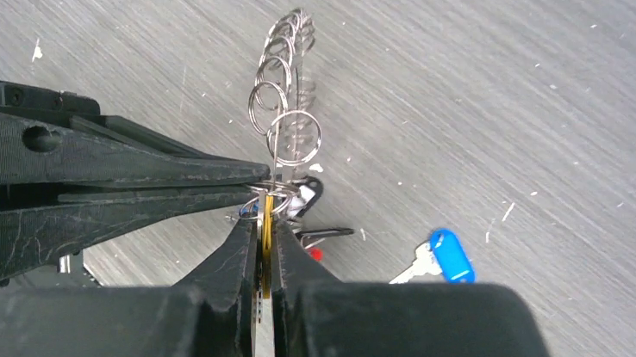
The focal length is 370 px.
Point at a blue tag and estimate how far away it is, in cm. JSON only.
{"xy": [458, 271], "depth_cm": 28.0}
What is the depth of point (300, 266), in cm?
9.3
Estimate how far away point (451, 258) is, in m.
0.282
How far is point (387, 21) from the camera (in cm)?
32.2
